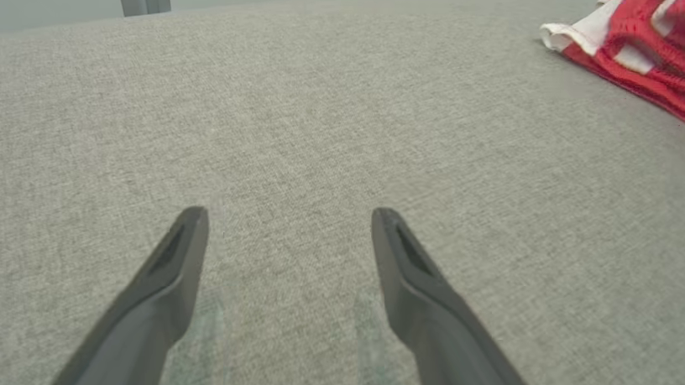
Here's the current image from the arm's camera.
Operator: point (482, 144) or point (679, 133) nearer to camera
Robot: When point (482, 144) and point (679, 133) are compared by distance to the camera, the closer is point (482, 144).
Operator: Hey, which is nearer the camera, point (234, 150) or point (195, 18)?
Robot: Depth-wise, of point (234, 150) and point (195, 18), the nearer is point (234, 150).
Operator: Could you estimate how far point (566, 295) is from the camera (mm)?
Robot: Seen from the camera, point (566, 295) lies at a depth of 148 millimeters.
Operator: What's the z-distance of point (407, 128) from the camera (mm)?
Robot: Relative to the camera, point (407, 128) sits at a depth of 198 millimeters.
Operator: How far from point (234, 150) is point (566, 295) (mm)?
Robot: Point (566, 295) and point (234, 150) are 131 millimeters apart.
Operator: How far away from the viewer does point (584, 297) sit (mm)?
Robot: Point (584, 297) lies at roughly 150 millimeters from the camera.
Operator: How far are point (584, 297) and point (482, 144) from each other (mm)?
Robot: Point (584, 297) and point (482, 144) are 78 millimeters apart.
